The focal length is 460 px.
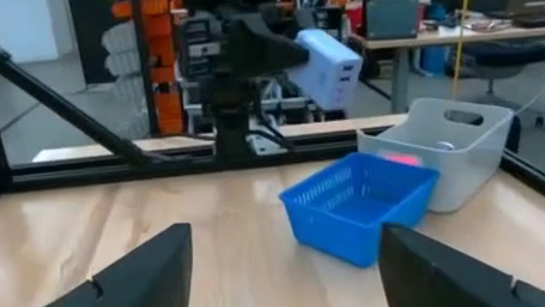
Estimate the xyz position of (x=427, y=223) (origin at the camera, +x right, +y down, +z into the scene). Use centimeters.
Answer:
(17.3, 7.9, 52.3)

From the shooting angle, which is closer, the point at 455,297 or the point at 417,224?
the point at 455,297

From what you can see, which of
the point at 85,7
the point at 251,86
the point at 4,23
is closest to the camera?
the point at 251,86

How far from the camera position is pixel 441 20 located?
260.4cm

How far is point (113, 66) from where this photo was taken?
8.940ft

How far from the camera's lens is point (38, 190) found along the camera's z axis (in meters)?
0.650

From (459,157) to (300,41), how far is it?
231 mm

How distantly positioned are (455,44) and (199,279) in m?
2.119

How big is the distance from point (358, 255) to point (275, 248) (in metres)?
0.092

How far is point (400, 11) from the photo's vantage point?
2.239 metres

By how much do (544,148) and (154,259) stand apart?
3.283 m

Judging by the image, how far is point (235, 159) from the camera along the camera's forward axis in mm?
685

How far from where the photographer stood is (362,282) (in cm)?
42.8

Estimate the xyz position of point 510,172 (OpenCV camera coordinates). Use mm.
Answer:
(317, 26, 628)

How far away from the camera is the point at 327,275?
0.441 m

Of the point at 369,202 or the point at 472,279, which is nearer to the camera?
the point at 472,279

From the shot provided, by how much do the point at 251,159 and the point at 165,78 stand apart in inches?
83.72

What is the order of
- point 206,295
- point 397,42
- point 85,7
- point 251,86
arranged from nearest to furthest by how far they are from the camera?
1. point 206,295
2. point 251,86
3. point 397,42
4. point 85,7

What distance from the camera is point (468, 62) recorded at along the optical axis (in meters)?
2.951

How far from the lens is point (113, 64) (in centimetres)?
271.9

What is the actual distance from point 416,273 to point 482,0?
3.082m

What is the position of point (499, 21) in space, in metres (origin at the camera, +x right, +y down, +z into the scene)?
(1.216, -0.709, 2.538)

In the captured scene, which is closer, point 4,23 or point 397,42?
point 397,42
